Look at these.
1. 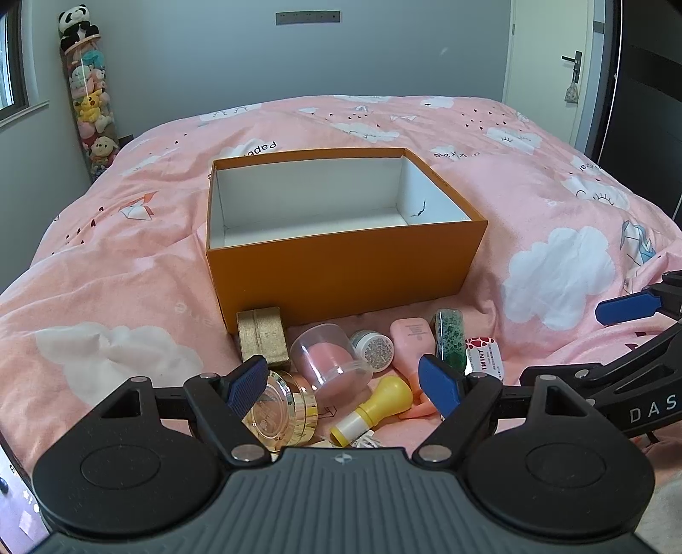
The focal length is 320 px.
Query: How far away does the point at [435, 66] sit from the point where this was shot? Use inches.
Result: about 77.2 inches
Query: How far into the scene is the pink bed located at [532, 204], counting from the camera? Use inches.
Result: about 14.1 inches
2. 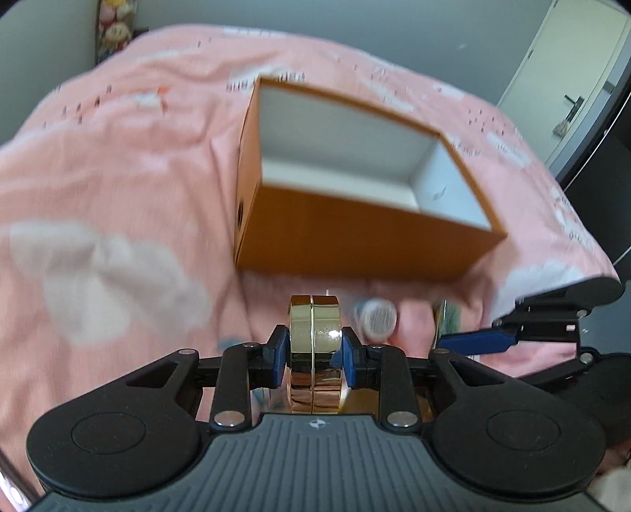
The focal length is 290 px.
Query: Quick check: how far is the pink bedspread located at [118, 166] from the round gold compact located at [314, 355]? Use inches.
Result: about 10.1 inches
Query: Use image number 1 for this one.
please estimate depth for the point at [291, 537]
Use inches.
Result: about 1.5 inches
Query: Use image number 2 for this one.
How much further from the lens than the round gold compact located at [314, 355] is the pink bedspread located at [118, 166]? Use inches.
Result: about 3.9 inches
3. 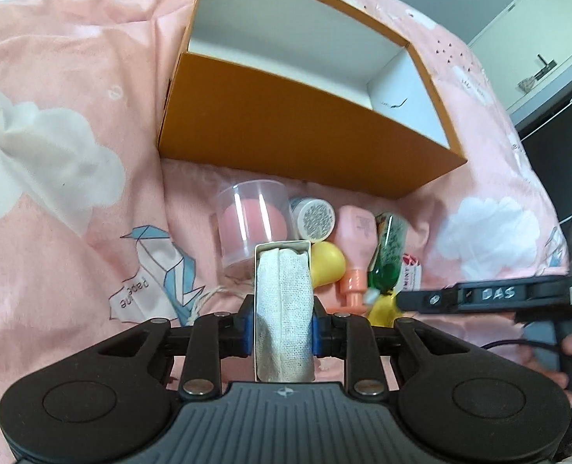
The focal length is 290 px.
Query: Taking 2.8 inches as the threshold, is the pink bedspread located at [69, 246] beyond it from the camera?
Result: yes
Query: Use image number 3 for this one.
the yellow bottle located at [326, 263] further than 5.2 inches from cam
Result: yes
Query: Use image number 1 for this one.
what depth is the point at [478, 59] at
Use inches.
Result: about 77.2 inches
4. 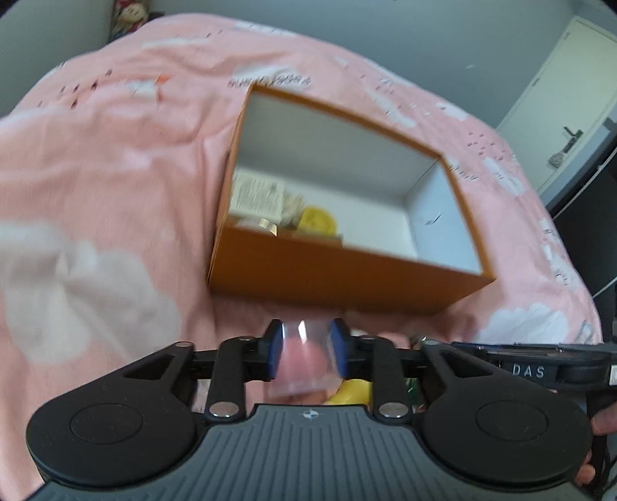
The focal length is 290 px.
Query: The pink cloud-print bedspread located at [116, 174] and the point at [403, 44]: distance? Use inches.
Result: about 88.7 inches
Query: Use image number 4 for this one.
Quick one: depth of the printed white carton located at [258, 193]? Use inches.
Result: about 12.6 inches
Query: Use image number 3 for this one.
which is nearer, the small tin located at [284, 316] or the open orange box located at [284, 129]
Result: the small tin
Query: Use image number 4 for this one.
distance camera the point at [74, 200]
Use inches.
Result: about 6.5 inches
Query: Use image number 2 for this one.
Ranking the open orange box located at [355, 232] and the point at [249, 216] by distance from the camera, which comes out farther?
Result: the open orange box located at [355, 232]
